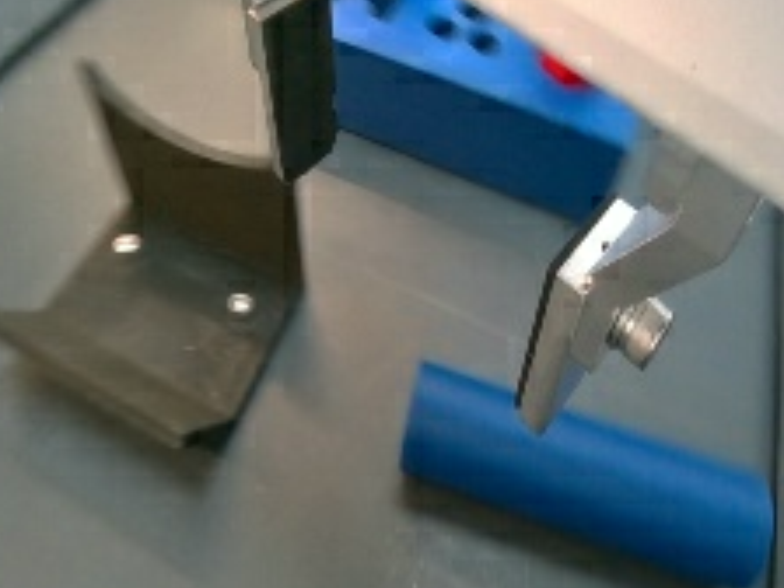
The real-world length of the long plain blue cylinder comes to approximately 14.9 cm.
